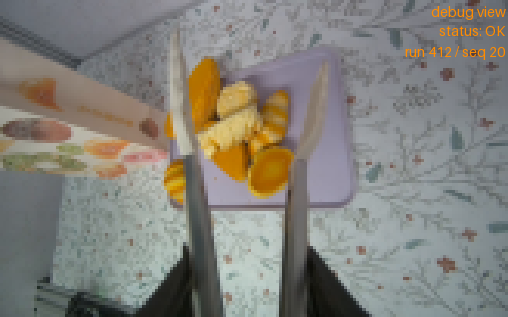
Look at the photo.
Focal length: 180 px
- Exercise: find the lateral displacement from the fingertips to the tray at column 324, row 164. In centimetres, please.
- Right by 12.6 cm
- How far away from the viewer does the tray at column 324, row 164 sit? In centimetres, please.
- 30.4 cm
